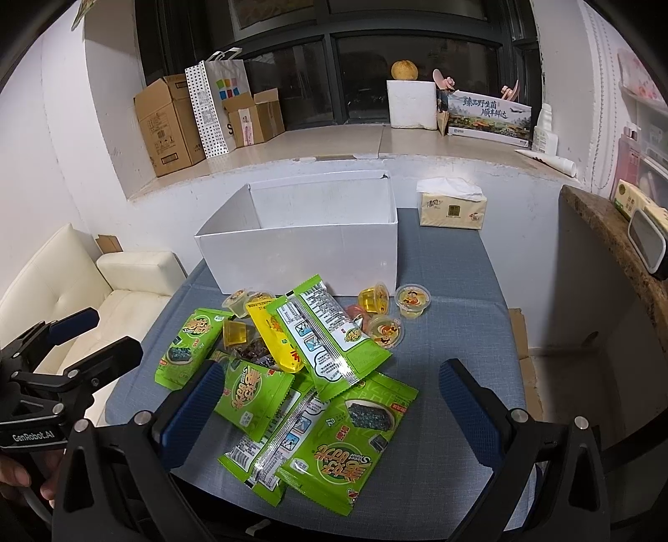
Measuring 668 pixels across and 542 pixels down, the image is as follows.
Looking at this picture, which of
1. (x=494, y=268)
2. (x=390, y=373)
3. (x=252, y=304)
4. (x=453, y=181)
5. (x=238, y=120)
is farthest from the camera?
(x=238, y=120)

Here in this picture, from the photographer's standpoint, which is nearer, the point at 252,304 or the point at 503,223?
the point at 252,304

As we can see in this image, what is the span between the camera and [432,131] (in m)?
0.68

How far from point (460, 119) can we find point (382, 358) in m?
0.78

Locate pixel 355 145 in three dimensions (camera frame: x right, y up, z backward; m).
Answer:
(0.066, 0.356, -0.569)

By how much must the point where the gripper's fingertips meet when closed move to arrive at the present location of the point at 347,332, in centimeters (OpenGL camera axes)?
(1.8, -0.7, -12.6)

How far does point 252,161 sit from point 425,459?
71.6 cm

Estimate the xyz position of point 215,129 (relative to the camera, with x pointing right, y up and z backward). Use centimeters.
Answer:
(-41.2, 57.6, -73.7)

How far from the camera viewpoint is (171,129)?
2.192 ft

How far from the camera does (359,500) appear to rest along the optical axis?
177 mm

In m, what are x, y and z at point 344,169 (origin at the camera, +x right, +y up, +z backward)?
(0.033, 0.264, -0.530)

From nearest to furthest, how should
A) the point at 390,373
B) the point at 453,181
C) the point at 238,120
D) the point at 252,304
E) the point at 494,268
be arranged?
the point at 390,373 → the point at 252,304 → the point at 453,181 → the point at 494,268 → the point at 238,120

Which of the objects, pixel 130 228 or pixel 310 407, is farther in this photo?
pixel 130 228

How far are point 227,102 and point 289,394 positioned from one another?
95.2cm

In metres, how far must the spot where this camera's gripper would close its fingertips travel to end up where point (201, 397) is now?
0.07

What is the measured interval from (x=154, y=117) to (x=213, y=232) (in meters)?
0.76

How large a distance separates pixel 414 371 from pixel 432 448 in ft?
0.31

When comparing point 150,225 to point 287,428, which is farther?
point 150,225

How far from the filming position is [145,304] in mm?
846

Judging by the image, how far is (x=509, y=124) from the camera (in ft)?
1.77

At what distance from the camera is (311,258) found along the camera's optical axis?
33.1 centimetres

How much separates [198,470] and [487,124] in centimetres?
103.1

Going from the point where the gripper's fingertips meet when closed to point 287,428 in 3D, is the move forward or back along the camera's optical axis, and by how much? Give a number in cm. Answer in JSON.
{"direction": "forward", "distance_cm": 9.8}

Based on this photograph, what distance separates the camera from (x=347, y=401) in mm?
234

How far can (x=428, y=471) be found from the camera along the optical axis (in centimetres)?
18.6

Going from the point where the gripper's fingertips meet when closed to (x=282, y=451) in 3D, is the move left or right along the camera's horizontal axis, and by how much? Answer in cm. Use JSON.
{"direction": "left", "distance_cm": 4.7}

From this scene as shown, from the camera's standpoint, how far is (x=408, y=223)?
501mm
